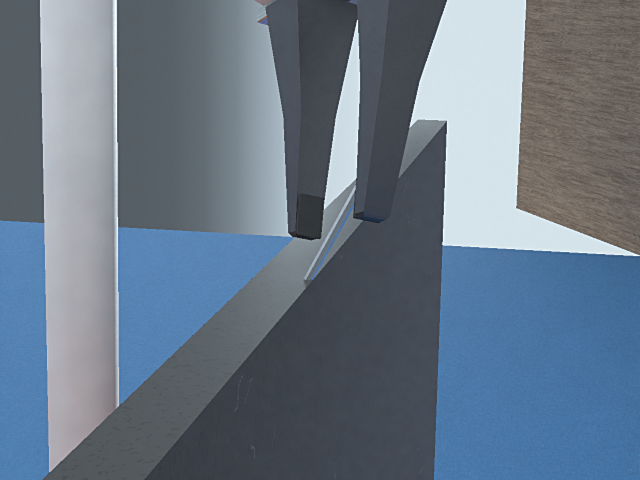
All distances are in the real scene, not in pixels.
**Give an estimate of the distance between point (130, 270) and point (139, 230).**
The real-world distance between point (130, 270) and point (139, 230) is approximately 0.72 metres.

**I want the one farther from the camera, point (612, 454) or point (130, 270).**
Seen from the camera, of point (612, 454) and point (130, 270) the further one is point (130, 270).

**farther from camera: point (97, 358) or point (139, 230)?**
Out of point (97, 358) and point (139, 230), the one further from the camera is point (139, 230).

**Do you think point (547, 210) or point (101, 260) is closer to the camera?**
Of point (547, 210) and point (101, 260), the shallower in depth is point (101, 260).

